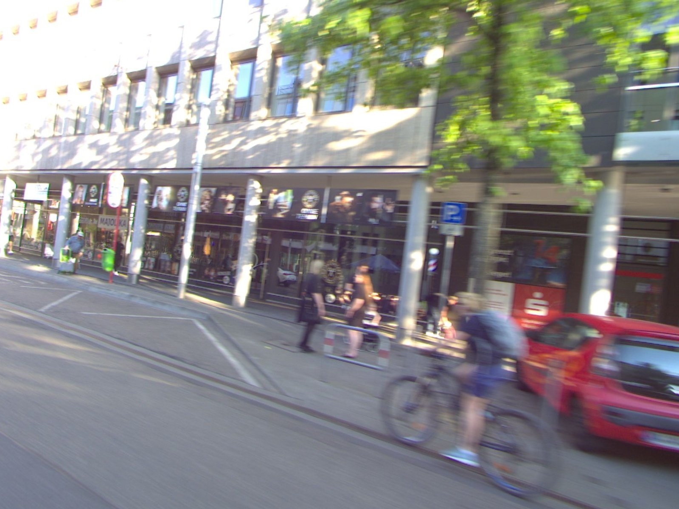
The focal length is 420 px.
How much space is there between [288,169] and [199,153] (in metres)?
3.11

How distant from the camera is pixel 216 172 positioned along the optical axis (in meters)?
12.8

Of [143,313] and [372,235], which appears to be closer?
[143,313]

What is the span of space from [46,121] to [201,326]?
1496 centimetres

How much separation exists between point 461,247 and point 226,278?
9251 mm

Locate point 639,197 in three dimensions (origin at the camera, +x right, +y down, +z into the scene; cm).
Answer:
(657, -120, 966)

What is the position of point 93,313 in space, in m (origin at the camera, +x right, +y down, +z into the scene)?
(-5.41, 1.24, 8.87)

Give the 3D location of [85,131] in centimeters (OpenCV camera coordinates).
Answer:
(-1008, -470, 1613)

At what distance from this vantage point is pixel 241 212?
12.6 metres

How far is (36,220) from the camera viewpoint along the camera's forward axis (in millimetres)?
25135

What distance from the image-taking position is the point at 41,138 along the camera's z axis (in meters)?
17.7

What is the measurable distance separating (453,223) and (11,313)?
899cm

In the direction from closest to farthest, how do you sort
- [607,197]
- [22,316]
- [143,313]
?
[22,316] → [607,197] → [143,313]

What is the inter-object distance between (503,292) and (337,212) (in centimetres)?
506

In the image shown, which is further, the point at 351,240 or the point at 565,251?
the point at 351,240

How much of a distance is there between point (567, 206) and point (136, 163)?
13614 millimetres

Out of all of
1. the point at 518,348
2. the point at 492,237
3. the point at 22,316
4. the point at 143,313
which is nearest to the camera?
the point at 518,348

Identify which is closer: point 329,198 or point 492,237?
point 492,237

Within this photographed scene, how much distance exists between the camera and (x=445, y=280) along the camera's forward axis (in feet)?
41.1

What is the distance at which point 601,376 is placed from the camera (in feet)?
15.6

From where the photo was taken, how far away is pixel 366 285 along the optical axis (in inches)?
310

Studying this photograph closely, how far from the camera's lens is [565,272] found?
1117 centimetres

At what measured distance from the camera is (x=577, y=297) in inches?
432
